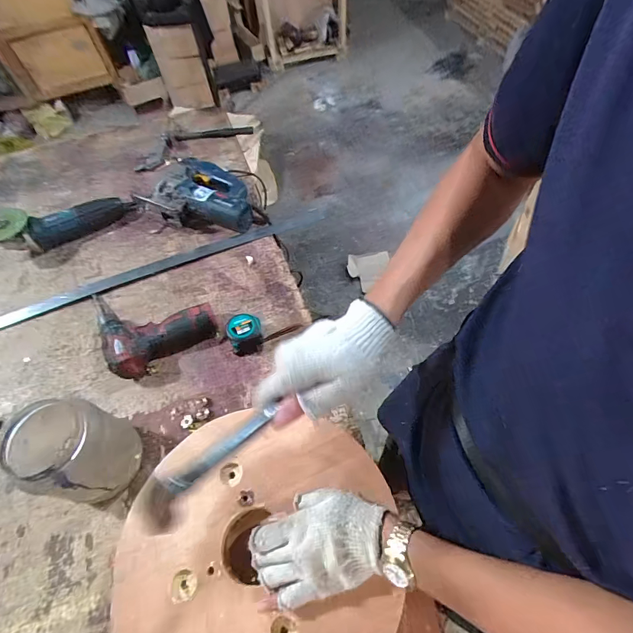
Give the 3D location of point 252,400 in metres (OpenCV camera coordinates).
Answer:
(-0.108, 0.141, 0.635)

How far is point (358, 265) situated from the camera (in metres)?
1.638

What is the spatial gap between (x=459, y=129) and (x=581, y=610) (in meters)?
2.061

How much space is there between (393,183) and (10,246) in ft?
5.016

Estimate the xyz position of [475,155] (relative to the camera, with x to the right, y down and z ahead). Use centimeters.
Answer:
(15.6, -15.9, 37.1)

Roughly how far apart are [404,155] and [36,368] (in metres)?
1.765

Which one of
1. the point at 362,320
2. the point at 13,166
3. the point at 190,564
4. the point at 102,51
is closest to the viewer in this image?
the point at 362,320

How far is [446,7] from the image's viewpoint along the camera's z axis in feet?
6.973

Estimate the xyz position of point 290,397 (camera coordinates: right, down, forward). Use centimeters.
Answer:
(-2.3, 7.2, 33.4)

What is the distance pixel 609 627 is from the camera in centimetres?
26.3

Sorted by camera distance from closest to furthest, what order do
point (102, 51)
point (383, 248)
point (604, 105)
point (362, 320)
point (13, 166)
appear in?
point (604, 105), point (362, 320), point (13, 166), point (383, 248), point (102, 51)

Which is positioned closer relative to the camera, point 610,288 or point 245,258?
point 610,288

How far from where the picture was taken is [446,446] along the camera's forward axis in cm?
40.5

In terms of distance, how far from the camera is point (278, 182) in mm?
1913

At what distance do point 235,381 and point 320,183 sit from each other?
1.502 m

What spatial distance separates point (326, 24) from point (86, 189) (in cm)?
188.5

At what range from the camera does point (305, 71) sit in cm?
228.7

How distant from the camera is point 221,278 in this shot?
0.769m

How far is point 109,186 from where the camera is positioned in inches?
37.42

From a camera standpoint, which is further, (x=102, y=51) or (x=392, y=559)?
(x=102, y=51)

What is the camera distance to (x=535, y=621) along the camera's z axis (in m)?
0.289

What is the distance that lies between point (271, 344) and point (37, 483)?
37.4 cm
